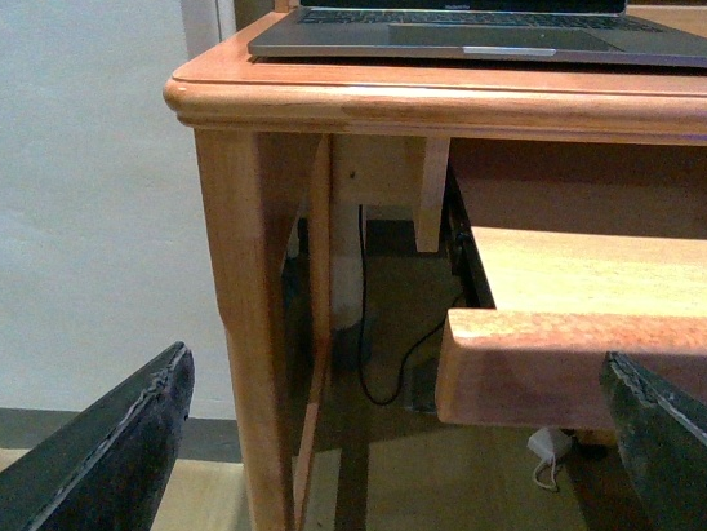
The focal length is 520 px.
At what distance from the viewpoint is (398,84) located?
27.4 centimetres

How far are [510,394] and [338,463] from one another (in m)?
0.790

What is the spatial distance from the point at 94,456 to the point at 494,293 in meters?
0.210

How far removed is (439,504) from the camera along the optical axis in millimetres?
854

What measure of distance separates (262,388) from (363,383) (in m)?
0.647

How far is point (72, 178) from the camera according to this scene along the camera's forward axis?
0.638 m

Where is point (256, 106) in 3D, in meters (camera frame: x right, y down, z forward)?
(-0.052, -0.085, 0.273)

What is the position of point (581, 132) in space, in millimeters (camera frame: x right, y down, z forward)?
(120, -70, 271)

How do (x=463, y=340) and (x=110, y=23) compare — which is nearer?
(x=463, y=340)

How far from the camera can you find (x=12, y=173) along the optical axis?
2.098 feet

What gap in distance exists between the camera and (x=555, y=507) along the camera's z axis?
33.45 inches

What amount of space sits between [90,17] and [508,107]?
490 mm

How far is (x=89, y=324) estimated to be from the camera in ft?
2.511

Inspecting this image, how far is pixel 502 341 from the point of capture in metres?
0.177

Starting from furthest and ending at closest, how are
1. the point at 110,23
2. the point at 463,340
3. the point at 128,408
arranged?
the point at 110,23
the point at 463,340
the point at 128,408

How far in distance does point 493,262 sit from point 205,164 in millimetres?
177

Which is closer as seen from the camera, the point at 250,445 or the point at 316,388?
the point at 250,445

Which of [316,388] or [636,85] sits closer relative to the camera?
[636,85]

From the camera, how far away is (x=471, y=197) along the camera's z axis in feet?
1.110

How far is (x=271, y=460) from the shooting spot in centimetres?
46.1

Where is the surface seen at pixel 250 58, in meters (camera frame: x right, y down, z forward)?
(-0.064, -0.128, 0.316)

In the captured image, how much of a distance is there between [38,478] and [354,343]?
3.241 ft

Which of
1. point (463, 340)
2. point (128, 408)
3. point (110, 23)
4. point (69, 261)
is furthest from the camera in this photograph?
point (69, 261)
